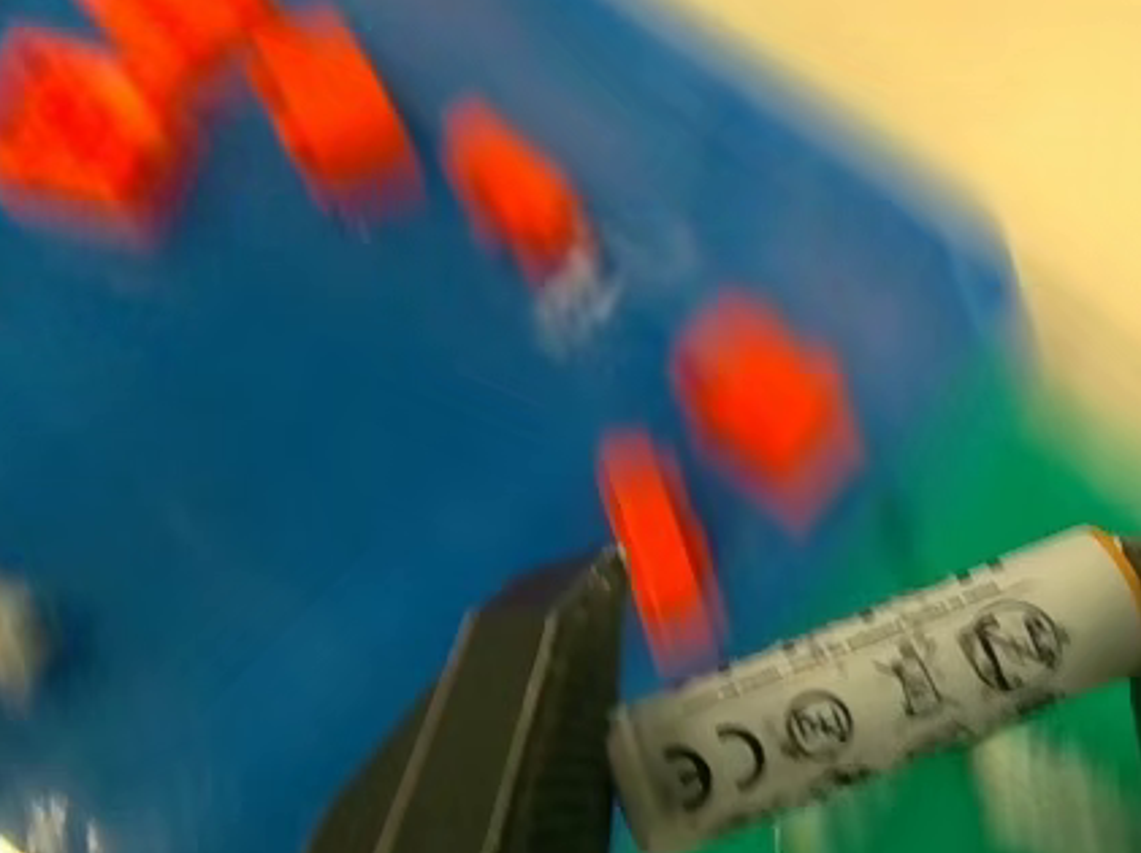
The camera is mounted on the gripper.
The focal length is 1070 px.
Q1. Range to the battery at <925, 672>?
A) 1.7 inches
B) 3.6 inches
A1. B

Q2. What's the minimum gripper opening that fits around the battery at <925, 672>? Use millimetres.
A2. 13 millimetres.

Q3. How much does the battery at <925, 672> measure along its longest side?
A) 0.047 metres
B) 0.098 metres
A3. A

